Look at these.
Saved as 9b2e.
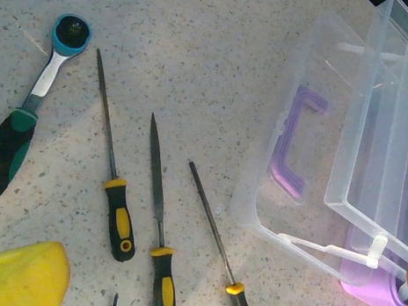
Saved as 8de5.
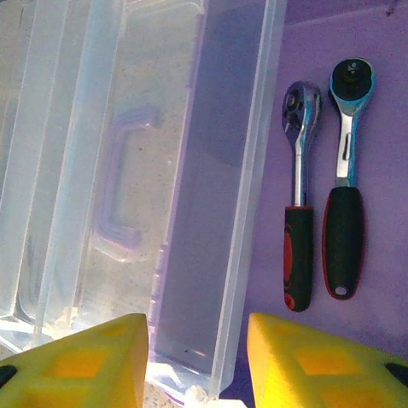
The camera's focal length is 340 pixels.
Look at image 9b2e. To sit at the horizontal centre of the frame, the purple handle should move left.
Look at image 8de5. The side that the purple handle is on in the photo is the left.
